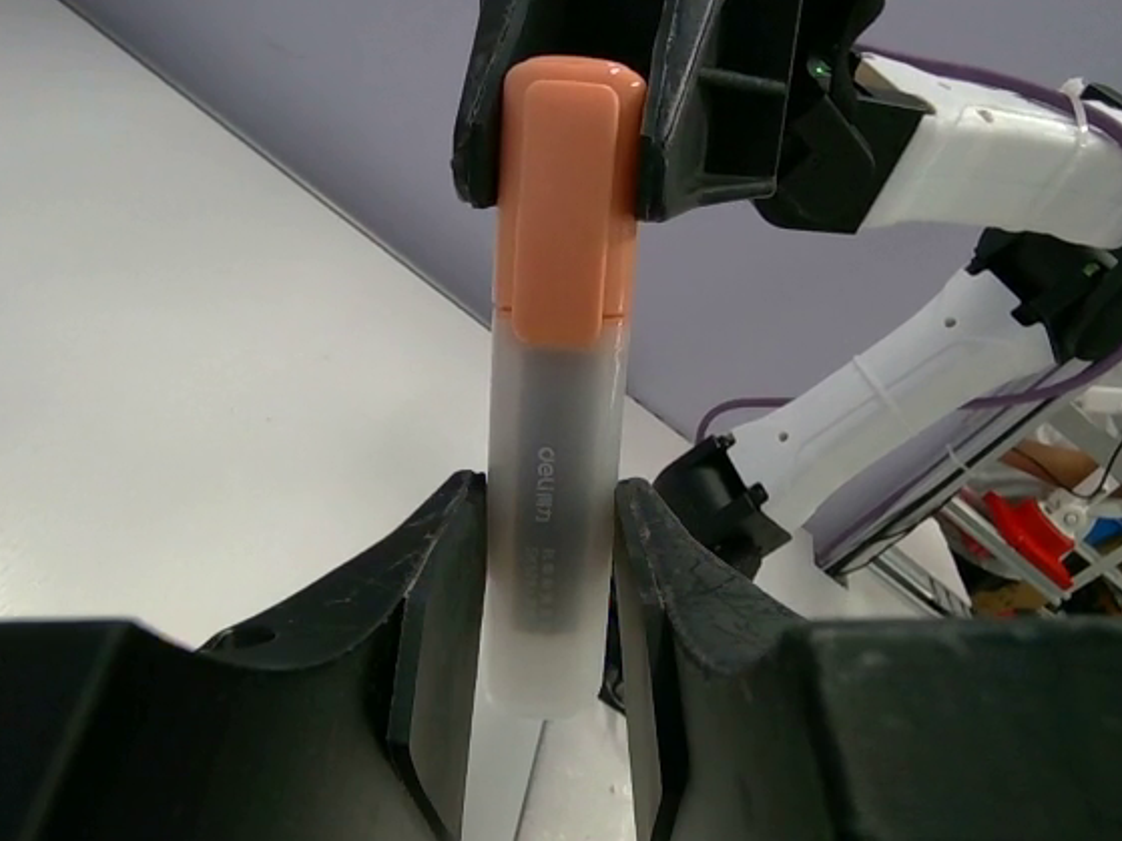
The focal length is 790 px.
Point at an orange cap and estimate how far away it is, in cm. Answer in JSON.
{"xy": [573, 109], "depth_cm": 11.8}
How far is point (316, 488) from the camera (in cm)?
48.3
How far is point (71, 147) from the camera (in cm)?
55.8
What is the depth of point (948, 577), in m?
1.084
